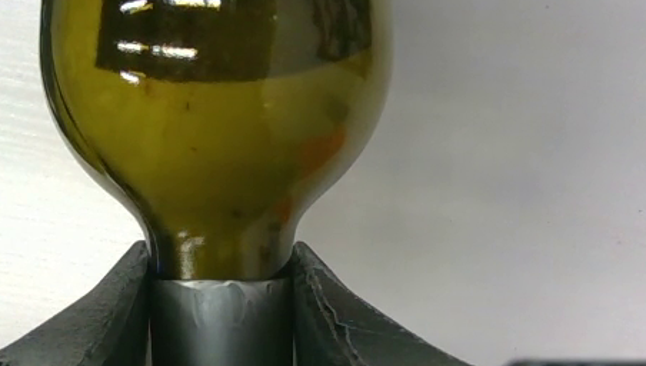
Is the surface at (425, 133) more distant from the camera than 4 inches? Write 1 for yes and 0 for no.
1
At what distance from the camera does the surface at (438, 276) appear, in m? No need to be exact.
0.23
